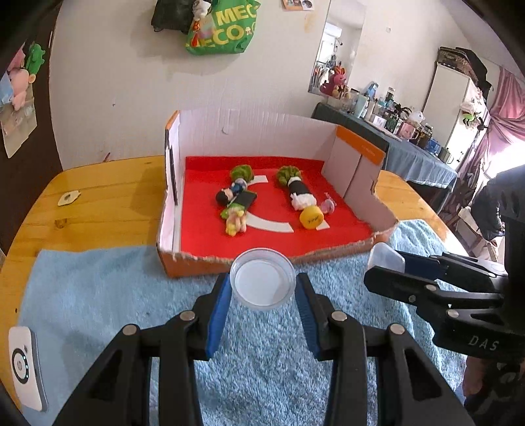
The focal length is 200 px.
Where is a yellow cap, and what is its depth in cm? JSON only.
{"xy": [312, 218], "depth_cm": 24.2}
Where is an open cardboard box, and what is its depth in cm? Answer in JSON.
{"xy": [358, 154], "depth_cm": 28.0}
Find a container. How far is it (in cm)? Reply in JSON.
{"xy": [386, 257], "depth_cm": 13.6}
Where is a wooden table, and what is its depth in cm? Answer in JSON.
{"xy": [98, 197], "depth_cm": 24.5}
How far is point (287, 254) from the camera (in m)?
0.216
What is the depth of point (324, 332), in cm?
7.0
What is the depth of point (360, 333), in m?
0.064
